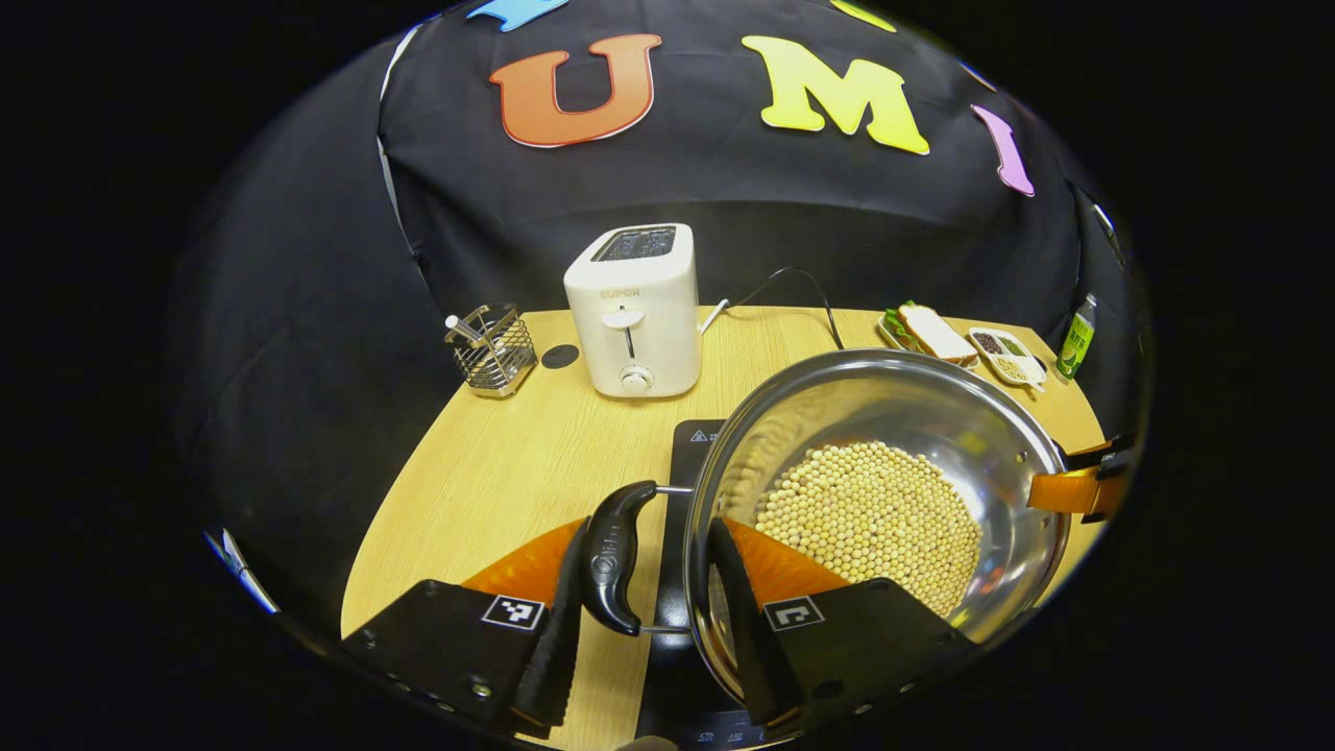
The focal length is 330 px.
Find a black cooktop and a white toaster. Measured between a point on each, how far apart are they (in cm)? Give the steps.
Black cooktop: at (694, 442), depth ≈ 24.6 cm
White toaster: at (634, 309), depth ≈ 27.0 cm
Gap across the image ≈ 12.9 cm
Depth gap = 27.0 − 24.6 = 2.4 cm
Straight-line distance = √(gap across the image² + depth gap²) = √(12.9² + 2.4²) = 13.1 cm
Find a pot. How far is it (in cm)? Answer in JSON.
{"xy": [939, 418], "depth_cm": 18.8}
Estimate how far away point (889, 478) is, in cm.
18.6
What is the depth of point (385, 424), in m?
0.460
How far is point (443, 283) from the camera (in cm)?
53.2
